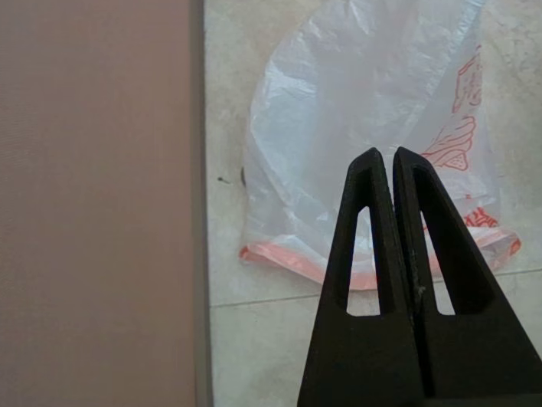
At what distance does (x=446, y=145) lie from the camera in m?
0.666

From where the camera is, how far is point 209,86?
815 millimetres

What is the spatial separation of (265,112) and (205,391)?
35.1 centimetres

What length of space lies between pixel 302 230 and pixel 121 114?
25.8cm

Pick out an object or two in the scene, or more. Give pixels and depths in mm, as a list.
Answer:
- new bag (360, 88): 560 mm

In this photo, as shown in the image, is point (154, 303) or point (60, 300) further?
point (154, 303)

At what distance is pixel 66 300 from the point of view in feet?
1.167

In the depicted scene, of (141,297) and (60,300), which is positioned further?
(141,297)

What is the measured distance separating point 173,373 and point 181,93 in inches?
13.75

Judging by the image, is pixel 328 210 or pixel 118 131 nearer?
pixel 118 131

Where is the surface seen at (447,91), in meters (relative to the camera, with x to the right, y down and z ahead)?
(0.187, -0.120, 0.508)

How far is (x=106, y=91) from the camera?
0.451m

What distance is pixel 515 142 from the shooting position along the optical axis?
0.718m

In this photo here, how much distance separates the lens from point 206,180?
75.5 cm

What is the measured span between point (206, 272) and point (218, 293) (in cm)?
3.3

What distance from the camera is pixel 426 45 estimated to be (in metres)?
0.462

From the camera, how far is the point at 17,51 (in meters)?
0.327

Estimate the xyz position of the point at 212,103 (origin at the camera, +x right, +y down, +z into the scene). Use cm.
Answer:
(-9.0, -15.8, 80.4)
